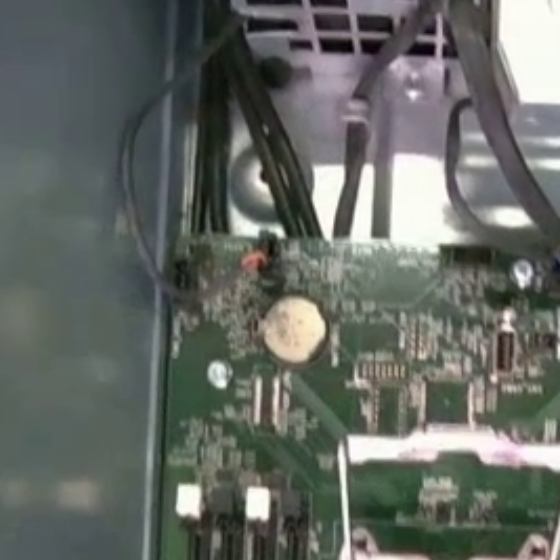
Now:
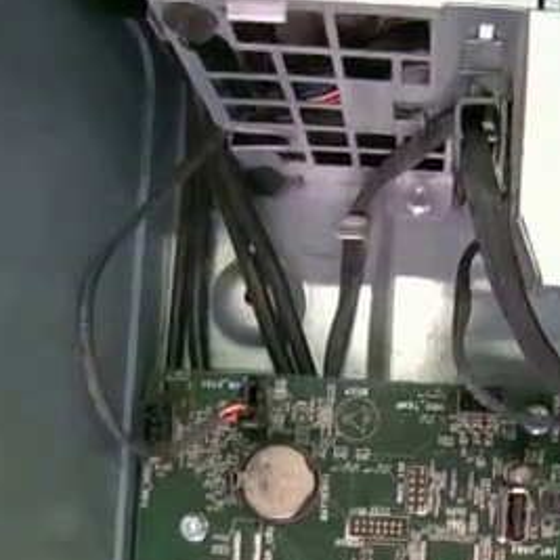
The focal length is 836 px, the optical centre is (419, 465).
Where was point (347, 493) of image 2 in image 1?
[355, 341]
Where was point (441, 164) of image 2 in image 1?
[433, 48]
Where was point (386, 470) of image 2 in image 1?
[390, 320]
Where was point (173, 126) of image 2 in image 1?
[192, 20]
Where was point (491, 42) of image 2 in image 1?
out of view
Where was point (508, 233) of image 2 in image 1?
[490, 68]
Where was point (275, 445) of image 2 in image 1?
[291, 297]
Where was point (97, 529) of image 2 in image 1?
[136, 365]
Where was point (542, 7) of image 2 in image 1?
out of view
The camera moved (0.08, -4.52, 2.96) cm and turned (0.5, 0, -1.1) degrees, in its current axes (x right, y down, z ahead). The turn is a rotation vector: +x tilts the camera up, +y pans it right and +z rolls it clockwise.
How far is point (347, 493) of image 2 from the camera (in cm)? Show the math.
Same point in image 1: (355, 341)
Lens distortion: small
With the camera's turn undone = (355, 341) rotated by (-0.5, 0, 1.1) degrees = (357, 347)
Shift in y = 347 - 493 = -146 px
Pixels from centre = 347 - 465 = -118 px
Depth = (focal length * move down - pixels from centre * move ahead) / shift = (836 * (-4.52) - (-118) * 2.96) / (-146) = (-3778.72 - (-349.28)) / (-146) = -3429.44 / (-146) = 23.5 cm
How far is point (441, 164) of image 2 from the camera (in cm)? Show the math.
Same point in image 1: (433, 48)
Lens distortion: small
With the camera's turn undone = (433, 48) rotated by (-0.5, 0, 1.1) degrees = (441, 57)
Shift in y = 57 - 164 = -107 px
Pixels from centre = 57 - 465 = -408 px
Depth = (focal length * move down - pixels from centre * move ahead) / shift = (836 * (-4.52) - (-408) * 2.96) / (-107) = (-3778.72 - (-1207.68)) / (-107) = -2571.04 / (-107) = 24.0 cm
